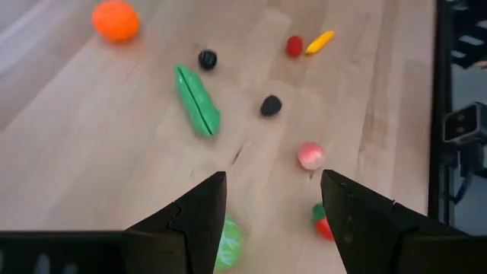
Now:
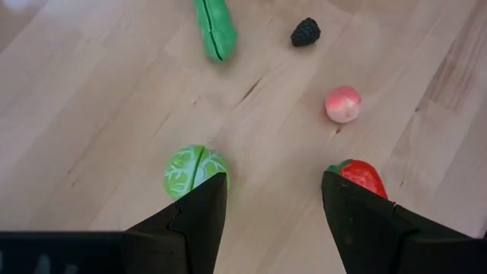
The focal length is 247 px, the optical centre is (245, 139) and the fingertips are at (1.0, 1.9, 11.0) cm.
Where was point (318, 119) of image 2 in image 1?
[295, 170]
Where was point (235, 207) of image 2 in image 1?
[247, 255]
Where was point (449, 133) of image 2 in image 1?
[384, 164]
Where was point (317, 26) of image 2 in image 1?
[279, 100]
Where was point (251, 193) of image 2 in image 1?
[258, 239]
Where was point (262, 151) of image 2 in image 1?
[259, 203]
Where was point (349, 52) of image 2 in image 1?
[304, 116]
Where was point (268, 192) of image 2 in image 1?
[271, 237]
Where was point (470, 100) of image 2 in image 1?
[390, 138]
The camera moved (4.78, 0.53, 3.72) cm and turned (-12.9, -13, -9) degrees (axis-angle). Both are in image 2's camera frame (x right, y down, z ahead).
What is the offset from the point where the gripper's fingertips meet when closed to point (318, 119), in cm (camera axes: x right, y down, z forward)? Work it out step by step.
Match in image 1: (295, 170)
Lens distortion: small
Corrected for the turn = (295, 170) rotated by (12.9, 13, 9) degrees = (355, 127)
Disparity in x = 355 − 318 = 37 px
Pixels from centre = 355 − 245 = 110 px
Depth = (focal length × move right − pixels from centre × move ahead) / disparity = (247 × 4.78 − 110 × 3.72) / 37 = (1180.66 − 409.2) / 37 = 771.46 / 37 = 20.9 cm
Right of the camera = (x − centre x) × depth / focal length = (318 − 245) × 20.9 / 247 = 6.2 cm
Down from the camera = (y − centre y) × depth / focal length = (119 − 139) × 20.9 / 247 = -1.7 cm
From the fingertips = (right, down, depth) − fingertips = (6.2, -1.7, 20.9) − (1.0, 1.9, 11.0) = (5.2, -3.6, 9.9) cm
Would closing now pinch that exact spot? no
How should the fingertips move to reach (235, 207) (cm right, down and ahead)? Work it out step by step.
Match in image 1: (247, 255)
Lens distortion: small
Corrected for the turn = (247, 255) rotated by (12.9, 13, 9) degrees = (289, 197)
Disparity in x = 289 − 235 = 54 px
Pixels from centre = 289 − 245 = 44 px
Depth = (focal length × move right − pixels from centre × move ahead) / disparity = (247 × 4.78 − 44 × 3.72) / 54 = (1180.66 − 163.68) / 54 = 1016.98 / 54 = 18.8 cm
Right of the camera = (x − centre x) × depth / focal length = (235 − 245) × 18.8 / 247 = -0.8 cm
Down from the camera = (y − centre y) × depth / focal length = (207 − 139) × 18.8 / 247 = 5.2 cm
From the fingertips = (right, down, depth) − fingertips = (-0.8, 5.2, 18.8) − (1.0, 1.9, 11.0) = (-1.8, 3.3, 7.8) cm
Would closing now pinch that exact spot? no
